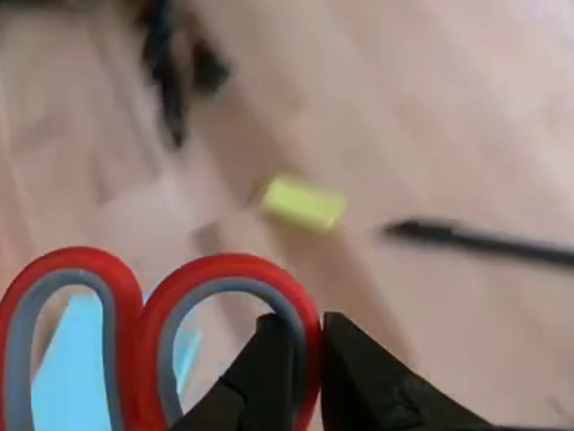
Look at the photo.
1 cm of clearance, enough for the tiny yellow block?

no

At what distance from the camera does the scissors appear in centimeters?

10.3

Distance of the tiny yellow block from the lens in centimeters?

30.0

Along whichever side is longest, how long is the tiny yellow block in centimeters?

4.6

